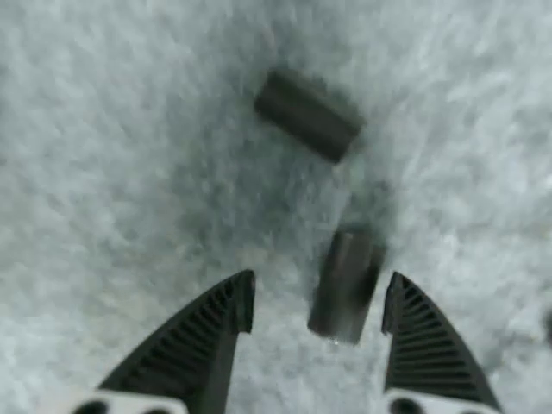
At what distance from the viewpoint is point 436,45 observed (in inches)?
5.46

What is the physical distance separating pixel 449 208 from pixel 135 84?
119mm

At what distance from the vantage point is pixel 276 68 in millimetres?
138

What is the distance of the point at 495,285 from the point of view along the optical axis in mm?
136

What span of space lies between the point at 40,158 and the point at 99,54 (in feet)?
0.138

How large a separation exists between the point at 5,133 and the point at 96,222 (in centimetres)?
4.5

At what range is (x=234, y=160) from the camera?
13.7 cm

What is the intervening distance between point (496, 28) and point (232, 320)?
0.442ft

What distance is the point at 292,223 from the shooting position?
0.446ft

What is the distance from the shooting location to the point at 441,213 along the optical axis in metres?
0.137

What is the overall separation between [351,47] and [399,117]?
3.0 centimetres

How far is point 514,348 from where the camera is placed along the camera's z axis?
0.444 ft

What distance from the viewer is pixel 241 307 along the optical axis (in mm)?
113

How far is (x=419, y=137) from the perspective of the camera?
5.41 inches

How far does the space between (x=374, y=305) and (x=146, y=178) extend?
0.300 feet

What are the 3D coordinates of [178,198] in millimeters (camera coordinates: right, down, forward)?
(-38, -3, 136)

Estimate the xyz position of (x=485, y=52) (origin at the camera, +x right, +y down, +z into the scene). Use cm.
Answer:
(7.1, -5.5, 13.9)

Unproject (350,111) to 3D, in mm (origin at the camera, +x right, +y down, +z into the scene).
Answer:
(23, -34, 137)
